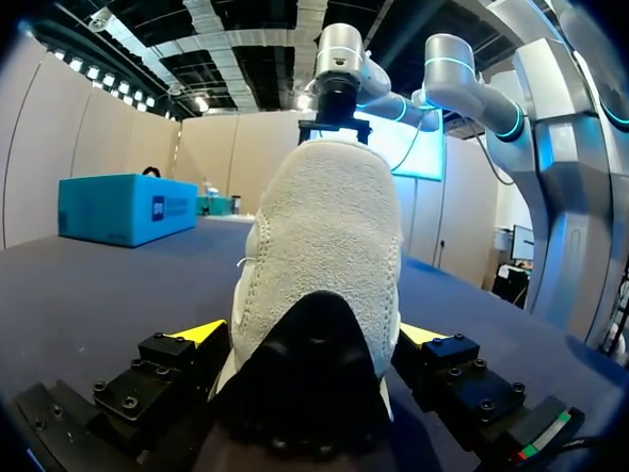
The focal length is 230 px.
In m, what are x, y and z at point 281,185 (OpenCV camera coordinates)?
(-0.010, -0.016, 0.069)

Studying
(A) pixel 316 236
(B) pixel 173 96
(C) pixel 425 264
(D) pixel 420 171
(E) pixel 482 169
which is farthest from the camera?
(B) pixel 173 96

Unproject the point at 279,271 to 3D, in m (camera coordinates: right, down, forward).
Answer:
(-0.010, 0.010, 0.063)

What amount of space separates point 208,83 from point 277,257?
5971 millimetres

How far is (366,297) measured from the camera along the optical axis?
0.061 m

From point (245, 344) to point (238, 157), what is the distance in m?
2.516

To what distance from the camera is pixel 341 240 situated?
0.209 feet

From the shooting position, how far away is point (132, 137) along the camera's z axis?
168.7 cm

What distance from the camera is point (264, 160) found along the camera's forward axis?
225.1 centimetres

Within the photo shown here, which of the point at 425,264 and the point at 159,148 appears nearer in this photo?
the point at 425,264

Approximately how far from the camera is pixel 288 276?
63mm

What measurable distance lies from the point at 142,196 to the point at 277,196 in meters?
0.432

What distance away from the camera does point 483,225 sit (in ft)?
7.032

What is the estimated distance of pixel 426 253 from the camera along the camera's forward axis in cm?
224.7

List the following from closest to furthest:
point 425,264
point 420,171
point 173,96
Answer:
1. point 425,264
2. point 420,171
3. point 173,96

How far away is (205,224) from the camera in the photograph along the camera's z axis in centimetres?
76.9

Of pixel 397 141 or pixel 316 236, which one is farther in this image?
pixel 397 141

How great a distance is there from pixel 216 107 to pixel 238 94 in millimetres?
882

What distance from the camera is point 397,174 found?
1594mm

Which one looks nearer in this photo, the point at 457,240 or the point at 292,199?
the point at 292,199

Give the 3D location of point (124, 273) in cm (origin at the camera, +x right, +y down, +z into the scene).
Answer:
(-24.7, 4.7, 21.3)

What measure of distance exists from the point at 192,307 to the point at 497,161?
76.7 centimetres

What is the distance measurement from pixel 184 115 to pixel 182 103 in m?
0.357
